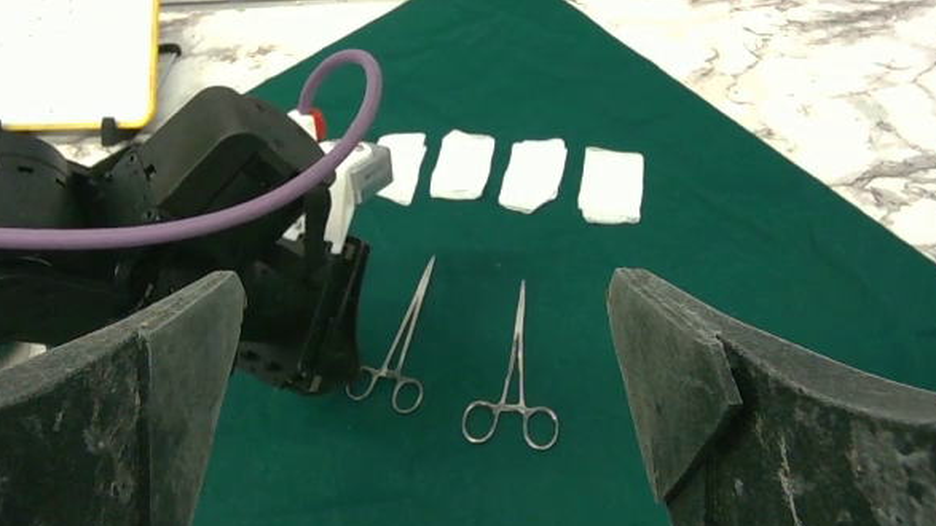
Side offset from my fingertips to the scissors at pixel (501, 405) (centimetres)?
I'd say 4.2 cm right.
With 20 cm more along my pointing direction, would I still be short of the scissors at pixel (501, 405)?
nope
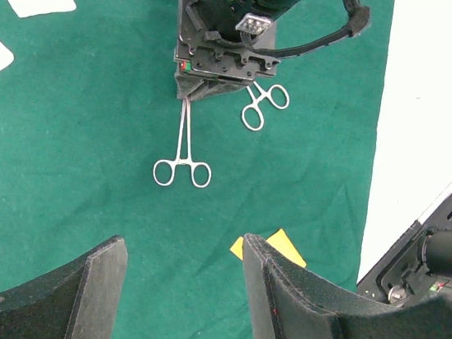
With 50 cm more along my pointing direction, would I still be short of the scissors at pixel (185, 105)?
nope
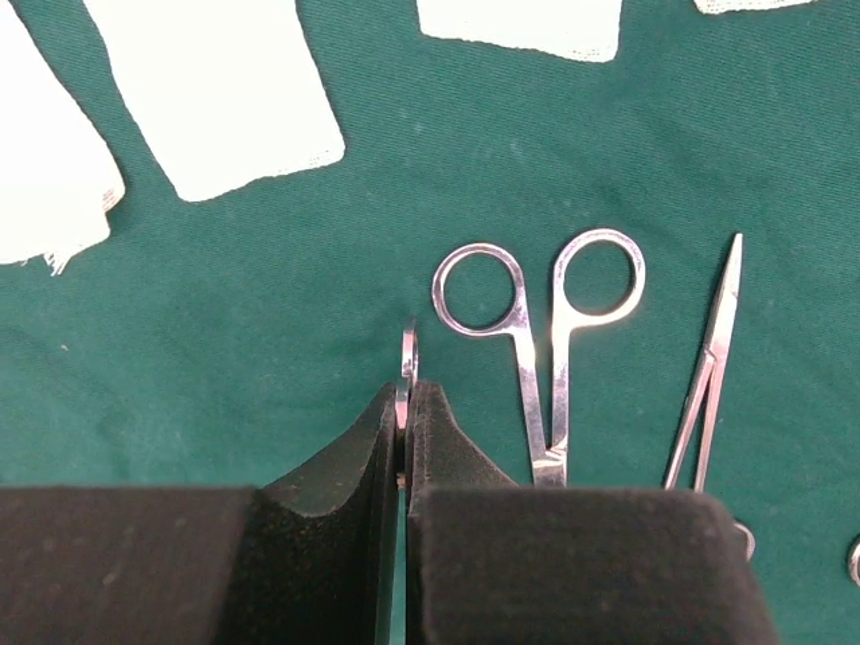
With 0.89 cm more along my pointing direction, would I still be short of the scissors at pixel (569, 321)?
yep
